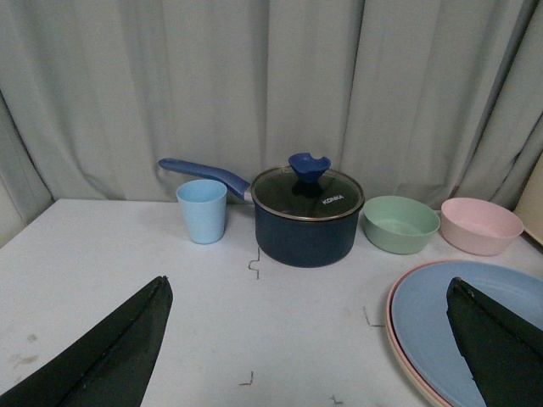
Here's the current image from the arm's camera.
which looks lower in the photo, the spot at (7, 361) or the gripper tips The spot at (7, 361).
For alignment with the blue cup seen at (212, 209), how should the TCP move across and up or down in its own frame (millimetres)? Left by 96 mm / down by 188 mm.
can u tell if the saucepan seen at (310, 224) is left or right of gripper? Right.
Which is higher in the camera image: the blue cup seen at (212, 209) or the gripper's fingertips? The blue cup seen at (212, 209).
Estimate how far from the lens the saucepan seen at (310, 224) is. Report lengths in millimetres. About 451 mm.
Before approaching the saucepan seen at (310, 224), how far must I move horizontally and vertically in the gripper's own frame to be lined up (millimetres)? Right by 43 mm / down by 174 mm.
